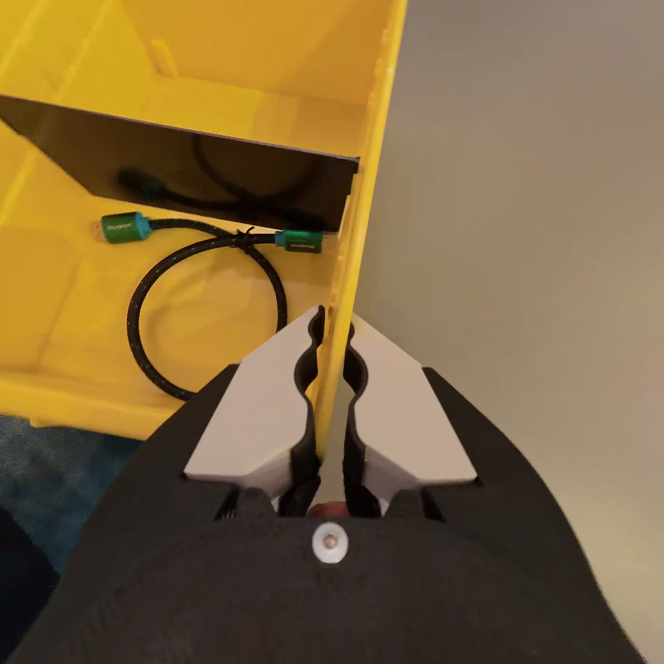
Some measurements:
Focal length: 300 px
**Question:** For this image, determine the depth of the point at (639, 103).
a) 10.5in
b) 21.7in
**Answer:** a) 10.5in

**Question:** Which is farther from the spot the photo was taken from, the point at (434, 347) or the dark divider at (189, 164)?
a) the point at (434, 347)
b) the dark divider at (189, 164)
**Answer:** a) the point at (434, 347)

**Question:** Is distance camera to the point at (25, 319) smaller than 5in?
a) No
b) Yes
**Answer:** a) No

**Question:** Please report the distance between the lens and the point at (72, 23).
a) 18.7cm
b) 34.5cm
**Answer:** a) 18.7cm

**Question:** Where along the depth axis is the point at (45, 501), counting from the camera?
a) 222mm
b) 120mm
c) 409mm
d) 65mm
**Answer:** a) 222mm

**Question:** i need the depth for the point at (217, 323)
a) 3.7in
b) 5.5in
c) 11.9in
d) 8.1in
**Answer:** d) 8.1in

